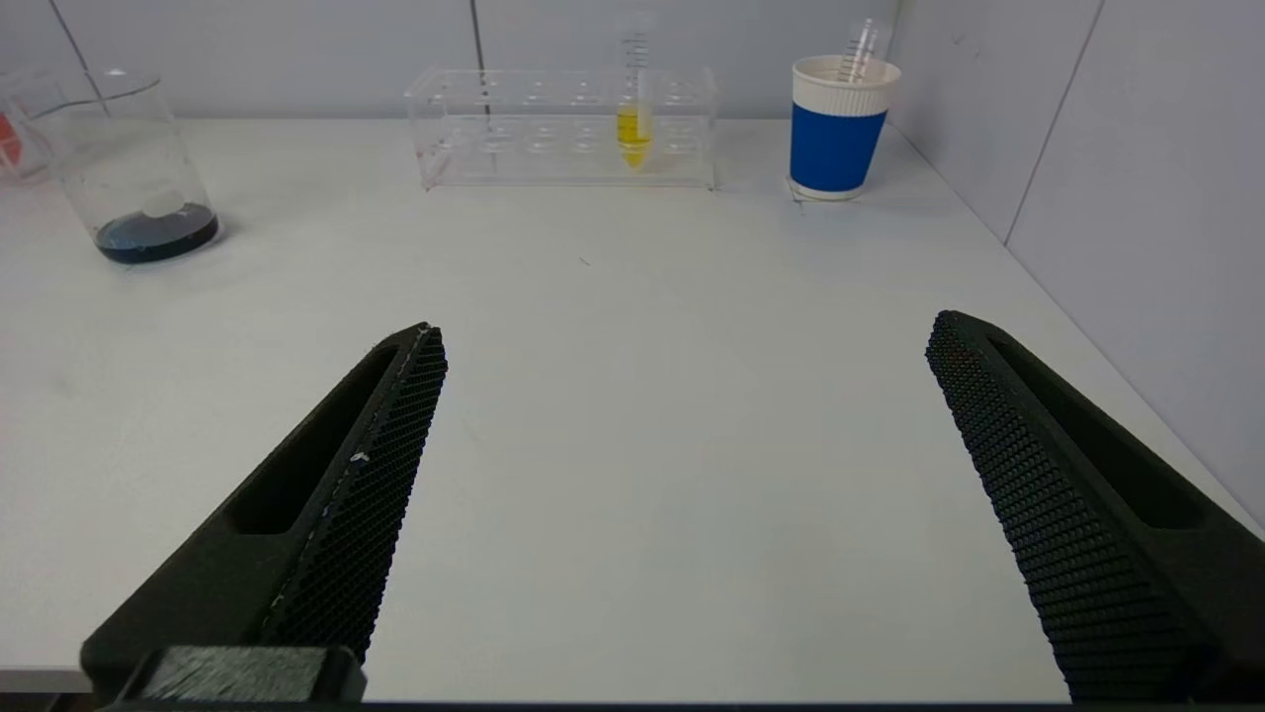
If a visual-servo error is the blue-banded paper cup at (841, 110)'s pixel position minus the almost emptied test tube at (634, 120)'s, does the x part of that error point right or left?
Right.
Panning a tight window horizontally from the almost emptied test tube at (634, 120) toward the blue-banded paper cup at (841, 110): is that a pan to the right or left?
Right.
